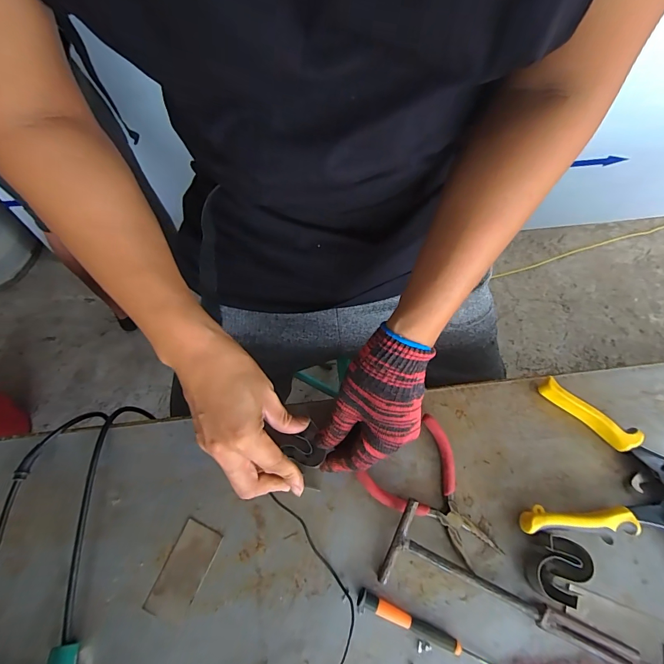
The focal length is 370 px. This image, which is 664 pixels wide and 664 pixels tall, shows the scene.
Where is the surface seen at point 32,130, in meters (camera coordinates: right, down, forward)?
(-0.220, -0.148, 0.270)

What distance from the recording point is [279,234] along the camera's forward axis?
40.3 cm

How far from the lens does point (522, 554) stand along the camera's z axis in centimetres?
36.1

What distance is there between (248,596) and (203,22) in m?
0.439

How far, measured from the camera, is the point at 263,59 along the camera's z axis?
8.71 inches

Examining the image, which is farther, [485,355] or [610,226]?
[610,226]

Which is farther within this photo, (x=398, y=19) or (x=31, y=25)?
(x=31, y=25)

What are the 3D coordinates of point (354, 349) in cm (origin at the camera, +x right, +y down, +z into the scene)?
(3.0, 2.4, 50.1)

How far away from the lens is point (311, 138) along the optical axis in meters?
0.267

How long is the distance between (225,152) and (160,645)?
0.436m

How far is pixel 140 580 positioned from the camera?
34.8cm

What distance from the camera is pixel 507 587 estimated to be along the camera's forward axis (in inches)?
13.77

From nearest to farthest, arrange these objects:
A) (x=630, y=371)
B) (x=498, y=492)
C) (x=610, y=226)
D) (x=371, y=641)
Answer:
(x=371, y=641) → (x=498, y=492) → (x=630, y=371) → (x=610, y=226)

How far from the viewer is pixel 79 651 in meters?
0.324

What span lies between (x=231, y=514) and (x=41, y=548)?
0.187 metres

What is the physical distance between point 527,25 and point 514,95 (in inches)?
3.81

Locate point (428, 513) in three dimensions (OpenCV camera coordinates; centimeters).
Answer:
(9.5, 17.9, 36.3)

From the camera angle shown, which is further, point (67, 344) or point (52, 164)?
point (67, 344)

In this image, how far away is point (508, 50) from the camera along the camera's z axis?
216 millimetres

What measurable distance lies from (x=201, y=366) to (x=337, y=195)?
19.0 cm

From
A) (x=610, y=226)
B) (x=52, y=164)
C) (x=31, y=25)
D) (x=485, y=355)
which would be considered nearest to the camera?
(x=31, y=25)

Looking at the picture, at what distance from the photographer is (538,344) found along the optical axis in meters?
1.257

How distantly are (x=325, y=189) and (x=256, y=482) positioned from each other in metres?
0.264
